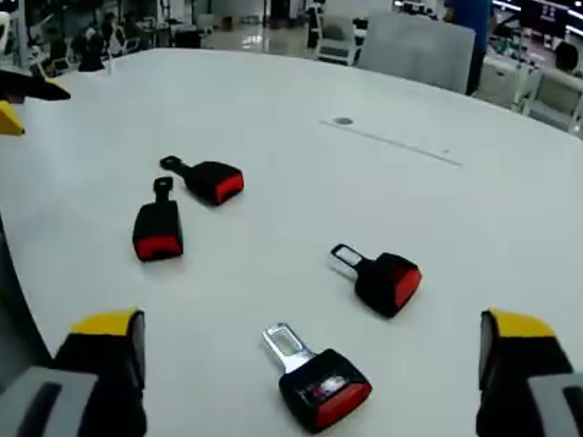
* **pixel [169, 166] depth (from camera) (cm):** 42
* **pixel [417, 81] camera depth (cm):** 100
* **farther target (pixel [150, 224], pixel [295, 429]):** pixel [150, 224]
